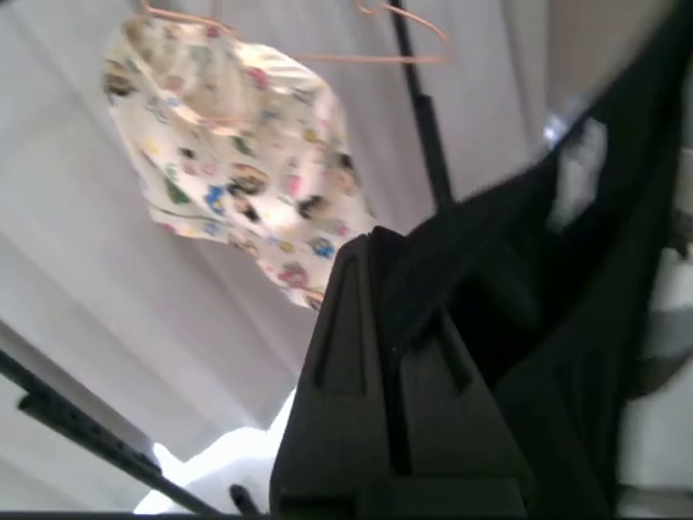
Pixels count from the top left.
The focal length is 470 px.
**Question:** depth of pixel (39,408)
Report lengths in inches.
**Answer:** The depth is 22.2 inches.

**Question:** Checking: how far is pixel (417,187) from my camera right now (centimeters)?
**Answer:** Approximately 134.3 centimeters.

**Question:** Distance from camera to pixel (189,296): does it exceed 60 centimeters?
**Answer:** yes

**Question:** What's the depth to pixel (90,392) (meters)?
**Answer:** Roughly 1.060 meters.

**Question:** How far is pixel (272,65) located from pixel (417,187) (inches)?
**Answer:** ~35.4 inches

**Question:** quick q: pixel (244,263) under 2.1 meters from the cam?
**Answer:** yes

